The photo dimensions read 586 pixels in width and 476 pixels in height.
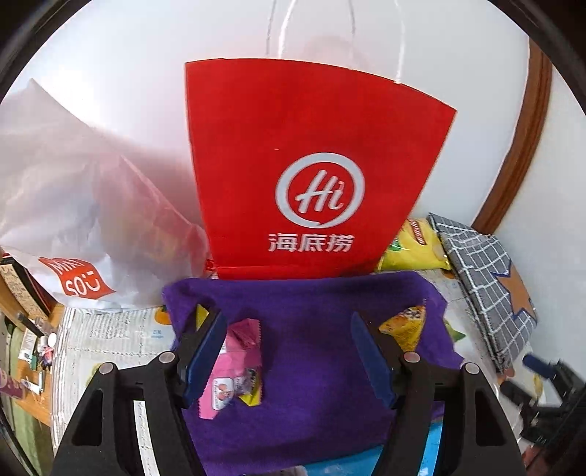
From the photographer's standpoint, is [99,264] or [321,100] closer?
[321,100]

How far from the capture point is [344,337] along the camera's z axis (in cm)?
26.3

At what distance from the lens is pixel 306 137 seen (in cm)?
15.7

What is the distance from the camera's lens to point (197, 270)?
27.9 cm

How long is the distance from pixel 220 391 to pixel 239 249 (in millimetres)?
147

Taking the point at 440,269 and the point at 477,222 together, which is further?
the point at 477,222

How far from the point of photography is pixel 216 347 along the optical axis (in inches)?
3.73

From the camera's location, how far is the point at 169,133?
0.754ft

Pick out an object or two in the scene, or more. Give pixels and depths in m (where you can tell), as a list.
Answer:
- white plastic bag (84, 220)
- purple towel (308, 352): 0.248 m
- pink snack packet (234, 366): 0.173 m

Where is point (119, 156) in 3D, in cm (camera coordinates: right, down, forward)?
(-16.8, -9.6, 15.9)

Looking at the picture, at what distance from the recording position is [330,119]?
14.6 centimetres

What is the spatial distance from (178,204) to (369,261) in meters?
0.29

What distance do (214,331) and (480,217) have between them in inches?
27.93

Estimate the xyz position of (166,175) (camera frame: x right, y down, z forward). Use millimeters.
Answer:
(-175, -112, 271)

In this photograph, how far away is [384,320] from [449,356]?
10.9cm

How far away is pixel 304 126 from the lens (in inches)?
5.87

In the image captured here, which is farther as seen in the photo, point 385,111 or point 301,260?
point 301,260

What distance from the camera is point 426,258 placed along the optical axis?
33.7 centimetres
